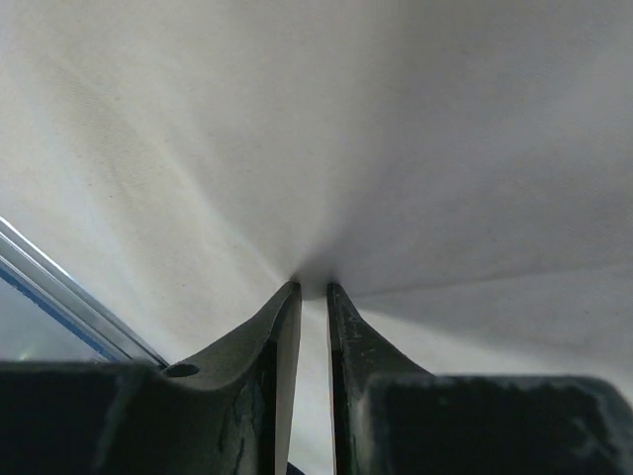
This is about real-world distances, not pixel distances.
Between the spot at (103, 29) and the spot at (526, 83), the distance is 0.105 m.
In this image, the depth of the spot at (203, 406) is roughly 0.044 m.
Measured point to point, the spot at (395, 149) and the spot at (571, 447) are 0.082 m apart.
Measured from the camera, the spot at (236, 282) is 0.172 m away.
The range from the camera to the spot at (395, 149) is 0.103 m.
The distance separating the spot at (22, 23) and the spot at (236, 282) is roughly 0.106 m.
The spot at (22, 23) sits 0.124 m from the camera.
